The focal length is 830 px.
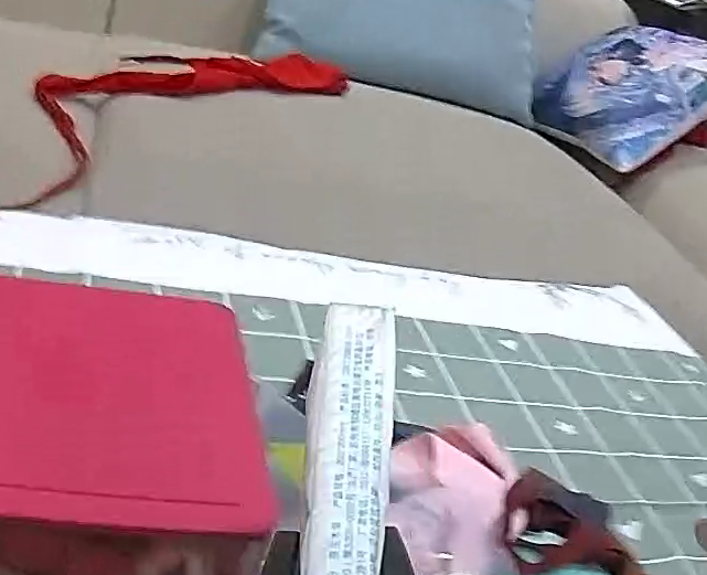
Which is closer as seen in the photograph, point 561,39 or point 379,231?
point 379,231

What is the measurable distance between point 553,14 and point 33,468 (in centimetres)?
137.9

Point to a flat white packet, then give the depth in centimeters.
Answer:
[346,499], 12.8 centimeters

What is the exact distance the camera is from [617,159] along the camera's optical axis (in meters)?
1.15

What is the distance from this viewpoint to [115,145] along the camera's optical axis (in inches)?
30.21

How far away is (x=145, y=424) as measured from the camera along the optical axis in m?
0.23

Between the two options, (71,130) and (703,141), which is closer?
(71,130)

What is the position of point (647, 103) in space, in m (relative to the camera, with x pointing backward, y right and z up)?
(-1.167, 0.441, 0.282)

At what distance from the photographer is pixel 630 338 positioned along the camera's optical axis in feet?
2.29

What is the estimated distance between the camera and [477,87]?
123.5 centimetres

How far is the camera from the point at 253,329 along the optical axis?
0.53 meters

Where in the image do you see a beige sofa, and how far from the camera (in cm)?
(119,113), 82.3 cm

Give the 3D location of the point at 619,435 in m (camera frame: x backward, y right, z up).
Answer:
(-0.546, 0.185, -0.100)

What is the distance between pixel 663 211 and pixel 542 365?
617 millimetres

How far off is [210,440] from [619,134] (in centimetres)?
106.3

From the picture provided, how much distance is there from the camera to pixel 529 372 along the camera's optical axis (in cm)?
58.6

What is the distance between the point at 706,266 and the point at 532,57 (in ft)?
1.55

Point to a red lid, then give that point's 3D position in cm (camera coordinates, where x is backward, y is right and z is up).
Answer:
[54,421], at (-22.1, -8.5, -3.7)

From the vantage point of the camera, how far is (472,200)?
0.87m

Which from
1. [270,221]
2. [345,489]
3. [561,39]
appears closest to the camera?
[345,489]
